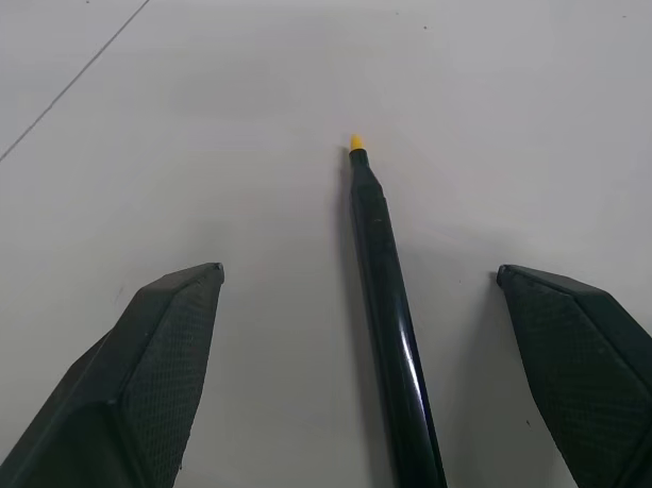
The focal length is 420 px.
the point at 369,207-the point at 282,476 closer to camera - the point at 282,476
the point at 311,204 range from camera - 11.5 centimetres
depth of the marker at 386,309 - 9.5 centimetres
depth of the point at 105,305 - 10.5 centimetres
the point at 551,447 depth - 8.3 centimetres
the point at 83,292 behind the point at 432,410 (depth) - 2.0 centimetres
